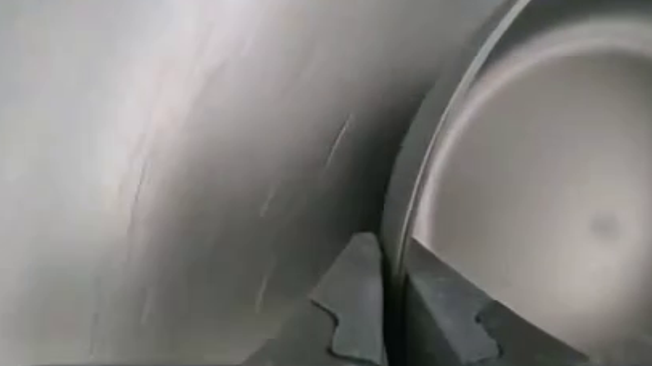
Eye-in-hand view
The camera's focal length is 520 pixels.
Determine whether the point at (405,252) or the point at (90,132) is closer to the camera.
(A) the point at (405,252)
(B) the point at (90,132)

(A) the point at (405,252)

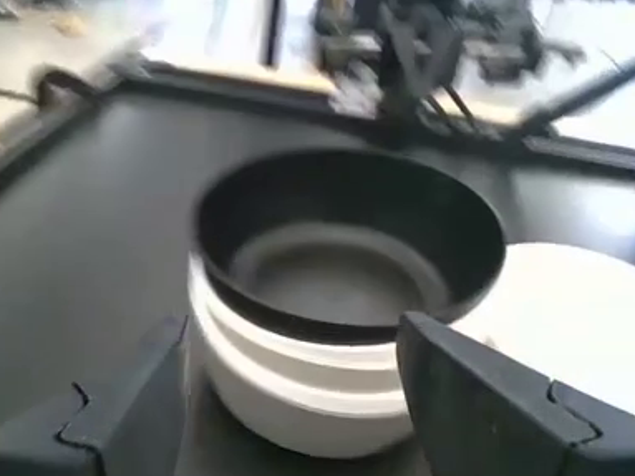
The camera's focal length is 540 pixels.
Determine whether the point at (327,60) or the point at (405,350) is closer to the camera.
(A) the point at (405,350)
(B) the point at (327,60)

(A) the point at (405,350)

